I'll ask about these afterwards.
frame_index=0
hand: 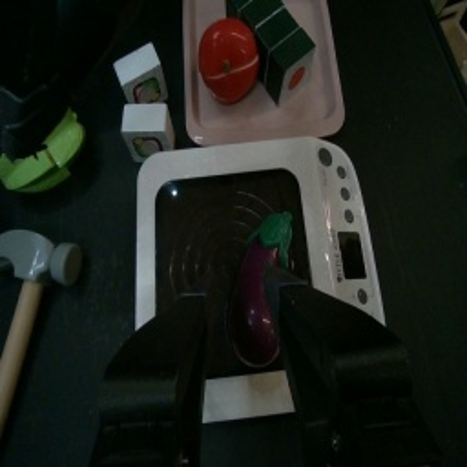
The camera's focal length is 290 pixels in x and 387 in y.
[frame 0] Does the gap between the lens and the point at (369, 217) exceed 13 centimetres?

yes

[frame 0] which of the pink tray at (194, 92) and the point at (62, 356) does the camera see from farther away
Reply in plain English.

The pink tray at (194, 92) is farther.

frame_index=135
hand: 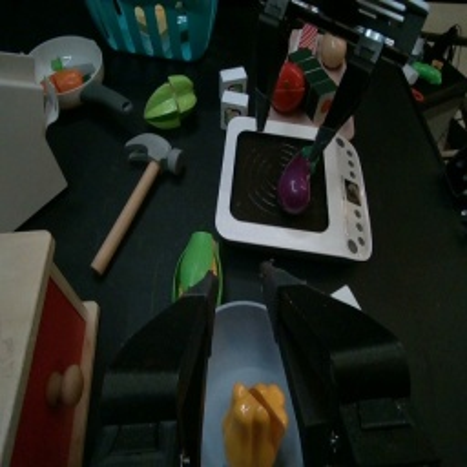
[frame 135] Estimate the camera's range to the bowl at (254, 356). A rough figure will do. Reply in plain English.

Estimated at 27 centimetres.

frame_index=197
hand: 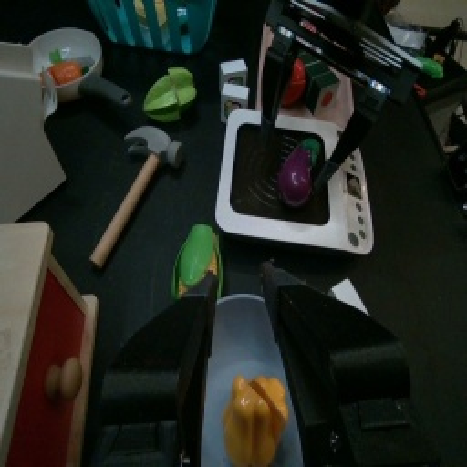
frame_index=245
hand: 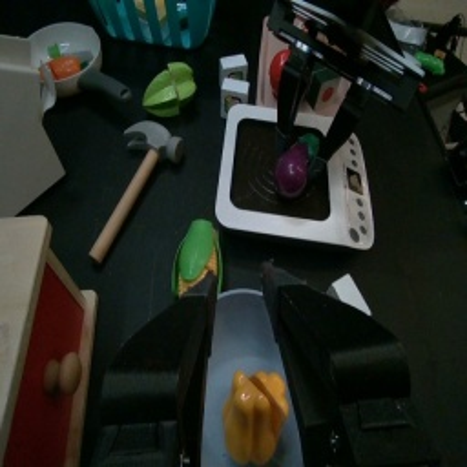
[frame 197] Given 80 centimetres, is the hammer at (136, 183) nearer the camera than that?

yes

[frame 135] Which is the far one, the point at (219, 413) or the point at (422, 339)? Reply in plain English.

The point at (422, 339) is further.

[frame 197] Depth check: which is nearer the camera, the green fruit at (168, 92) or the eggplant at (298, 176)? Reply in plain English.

Pretty sure it's the eggplant.

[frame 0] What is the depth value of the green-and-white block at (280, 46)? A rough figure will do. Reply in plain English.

26 centimetres.

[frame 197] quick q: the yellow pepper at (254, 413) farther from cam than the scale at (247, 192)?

no

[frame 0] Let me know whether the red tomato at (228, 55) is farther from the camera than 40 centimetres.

no

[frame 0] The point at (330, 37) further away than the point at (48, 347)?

yes

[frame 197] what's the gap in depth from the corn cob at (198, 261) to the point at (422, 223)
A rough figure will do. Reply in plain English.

Something like 8 centimetres.

